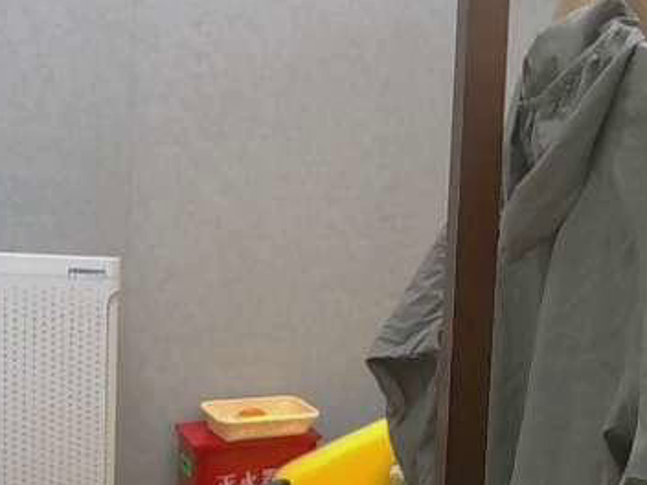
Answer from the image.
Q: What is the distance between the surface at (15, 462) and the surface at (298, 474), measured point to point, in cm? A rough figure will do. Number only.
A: 67
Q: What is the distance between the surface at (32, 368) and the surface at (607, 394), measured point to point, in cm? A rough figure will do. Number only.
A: 120
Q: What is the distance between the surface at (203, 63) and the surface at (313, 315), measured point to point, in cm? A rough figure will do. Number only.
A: 76
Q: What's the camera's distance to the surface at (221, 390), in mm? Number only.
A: 2067
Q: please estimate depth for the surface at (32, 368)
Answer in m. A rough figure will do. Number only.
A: 1.41
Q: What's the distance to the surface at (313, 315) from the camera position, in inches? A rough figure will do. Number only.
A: 86
